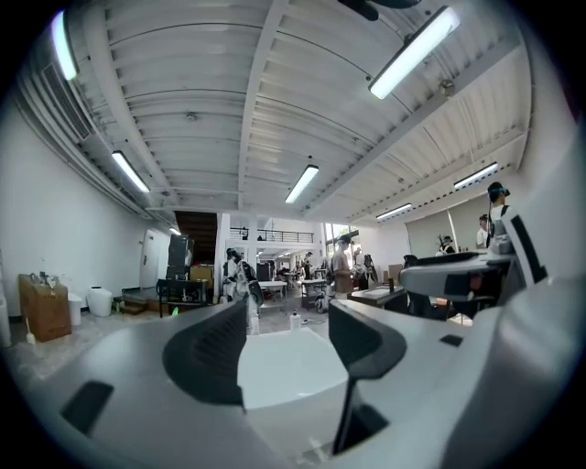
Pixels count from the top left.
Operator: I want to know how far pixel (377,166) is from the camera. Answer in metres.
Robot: The range from the camera to pixel (377,166) is 2.285 metres.
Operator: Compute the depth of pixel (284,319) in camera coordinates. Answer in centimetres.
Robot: The distance between the lens and pixel (284,319) is 289.6 centimetres.
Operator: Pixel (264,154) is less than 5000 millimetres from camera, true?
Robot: yes
